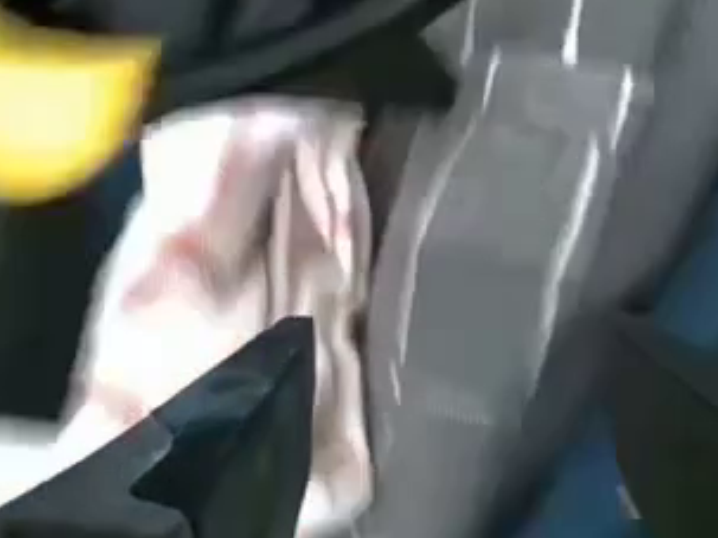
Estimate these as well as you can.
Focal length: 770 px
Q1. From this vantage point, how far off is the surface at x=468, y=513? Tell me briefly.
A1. I'd estimate 167 mm.

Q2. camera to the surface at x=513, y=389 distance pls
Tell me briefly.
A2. I'd say 165 mm.

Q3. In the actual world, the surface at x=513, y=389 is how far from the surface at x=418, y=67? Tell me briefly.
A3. Around 72 mm, point to point.

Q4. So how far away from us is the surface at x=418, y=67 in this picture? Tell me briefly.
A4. The camera is 168 mm from the surface at x=418, y=67.

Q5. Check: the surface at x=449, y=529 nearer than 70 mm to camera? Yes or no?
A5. no

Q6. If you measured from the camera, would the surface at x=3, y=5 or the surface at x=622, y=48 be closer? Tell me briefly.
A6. The surface at x=3, y=5 is in front.

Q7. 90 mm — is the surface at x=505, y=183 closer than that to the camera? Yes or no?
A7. no

